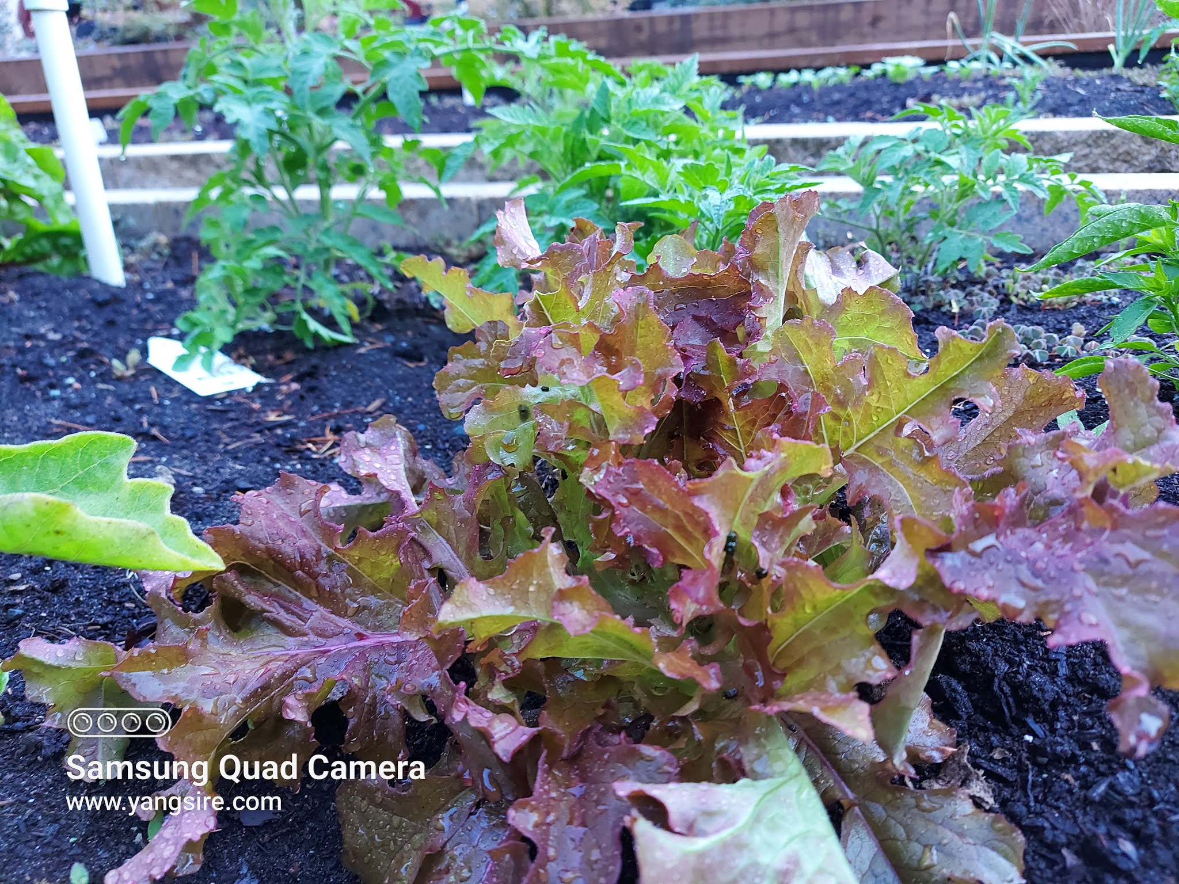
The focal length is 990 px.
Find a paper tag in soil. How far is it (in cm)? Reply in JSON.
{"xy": [197, 372], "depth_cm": 68.2}
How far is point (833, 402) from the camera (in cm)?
38.0
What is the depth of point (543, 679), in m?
0.367
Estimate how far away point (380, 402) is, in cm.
63.8
